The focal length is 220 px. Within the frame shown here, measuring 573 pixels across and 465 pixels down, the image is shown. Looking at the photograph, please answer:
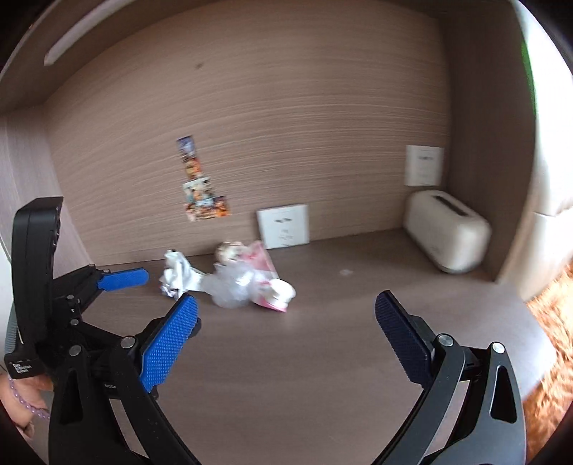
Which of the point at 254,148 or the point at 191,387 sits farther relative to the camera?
the point at 254,148

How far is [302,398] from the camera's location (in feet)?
0.617

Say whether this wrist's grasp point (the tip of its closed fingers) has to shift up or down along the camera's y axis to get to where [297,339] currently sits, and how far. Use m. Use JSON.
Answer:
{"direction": "down", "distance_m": 0.097}

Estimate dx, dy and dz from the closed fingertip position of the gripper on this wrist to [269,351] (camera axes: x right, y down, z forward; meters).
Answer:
(-0.021, 0.109, 0.119)

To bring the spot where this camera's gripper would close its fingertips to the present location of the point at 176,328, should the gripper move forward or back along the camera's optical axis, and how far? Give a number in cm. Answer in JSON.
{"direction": "back", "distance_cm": 4.6}

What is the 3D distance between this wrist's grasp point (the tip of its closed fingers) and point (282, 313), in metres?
0.186

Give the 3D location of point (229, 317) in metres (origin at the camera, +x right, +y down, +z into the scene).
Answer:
(-0.083, 0.122, 0.300)

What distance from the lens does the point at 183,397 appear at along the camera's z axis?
187 mm

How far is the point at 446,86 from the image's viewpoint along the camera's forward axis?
0.281 metres

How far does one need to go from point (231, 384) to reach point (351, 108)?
442 millimetres

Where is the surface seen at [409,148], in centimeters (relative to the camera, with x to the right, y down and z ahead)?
(24.2, -16.9, 35.5)

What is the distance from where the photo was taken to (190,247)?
440 millimetres

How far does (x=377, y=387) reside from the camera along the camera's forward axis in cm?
18.4

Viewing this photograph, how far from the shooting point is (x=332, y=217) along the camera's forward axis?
426 millimetres

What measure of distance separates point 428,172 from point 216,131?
16.57 inches

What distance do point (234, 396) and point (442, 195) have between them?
494mm

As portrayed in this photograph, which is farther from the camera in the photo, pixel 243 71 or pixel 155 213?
pixel 155 213

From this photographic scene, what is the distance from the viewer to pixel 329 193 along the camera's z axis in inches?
15.72

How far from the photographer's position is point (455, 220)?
281mm

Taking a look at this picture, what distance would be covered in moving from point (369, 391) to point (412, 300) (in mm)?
157

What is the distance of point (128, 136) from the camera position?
0.304 meters

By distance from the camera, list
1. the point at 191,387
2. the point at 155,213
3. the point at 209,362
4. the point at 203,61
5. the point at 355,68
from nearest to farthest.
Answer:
the point at 191,387 → the point at 209,362 → the point at 203,61 → the point at 355,68 → the point at 155,213

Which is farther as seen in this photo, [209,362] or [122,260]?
[122,260]

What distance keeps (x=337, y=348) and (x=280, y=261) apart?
0.202m

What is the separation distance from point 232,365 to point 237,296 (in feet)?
0.323

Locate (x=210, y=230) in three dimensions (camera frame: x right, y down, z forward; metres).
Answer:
(-0.150, -0.008, 0.424)

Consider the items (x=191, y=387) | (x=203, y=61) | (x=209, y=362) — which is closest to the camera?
(x=191, y=387)
